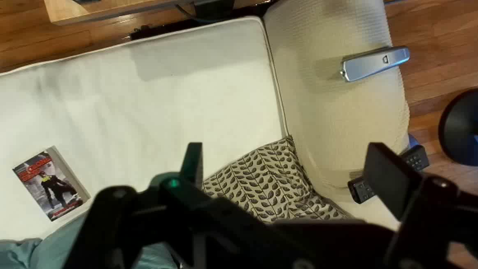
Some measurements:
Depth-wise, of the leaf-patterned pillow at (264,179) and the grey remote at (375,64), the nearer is the grey remote.
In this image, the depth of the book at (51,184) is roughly 80.0 cm.
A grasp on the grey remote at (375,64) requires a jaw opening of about 4.9 cm.
